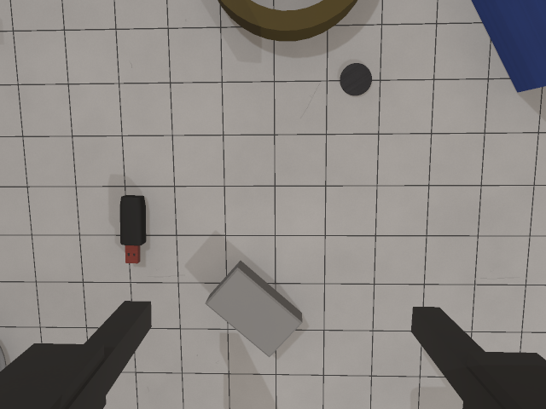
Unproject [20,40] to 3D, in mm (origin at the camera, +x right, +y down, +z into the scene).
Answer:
(-154, -100, 254)

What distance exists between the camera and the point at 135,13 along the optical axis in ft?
0.82

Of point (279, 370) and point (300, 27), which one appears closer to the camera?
point (300, 27)

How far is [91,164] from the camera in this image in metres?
0.26

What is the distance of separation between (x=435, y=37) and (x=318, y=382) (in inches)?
9.01

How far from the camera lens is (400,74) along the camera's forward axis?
24.8cm

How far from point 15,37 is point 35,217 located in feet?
0.36

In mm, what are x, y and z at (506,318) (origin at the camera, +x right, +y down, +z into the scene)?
(150, 73, 267)

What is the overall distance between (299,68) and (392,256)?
13.0 centimetres

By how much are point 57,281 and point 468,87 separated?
0.941ft

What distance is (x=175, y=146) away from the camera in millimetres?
259

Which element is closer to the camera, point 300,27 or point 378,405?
point 300,27

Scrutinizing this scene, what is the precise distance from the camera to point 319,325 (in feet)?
0.90

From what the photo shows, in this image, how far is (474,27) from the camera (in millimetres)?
243

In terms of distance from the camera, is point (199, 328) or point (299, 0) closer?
point (299, 0)

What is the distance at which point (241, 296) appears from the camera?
0.25 metres

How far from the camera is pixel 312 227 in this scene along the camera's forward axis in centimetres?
26.4
